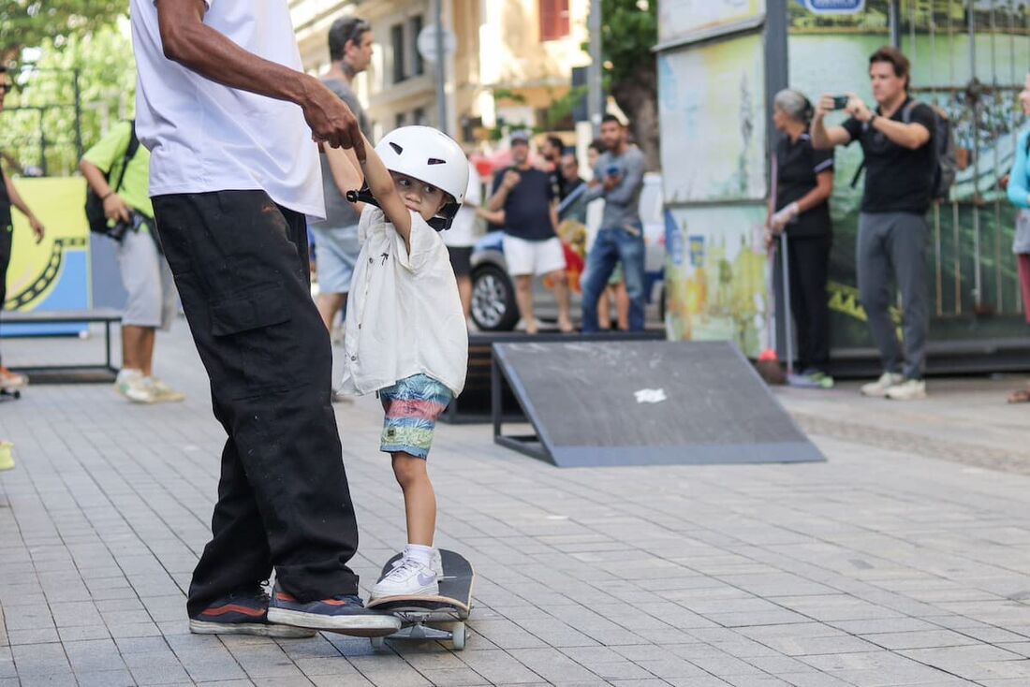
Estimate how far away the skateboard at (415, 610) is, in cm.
441.0
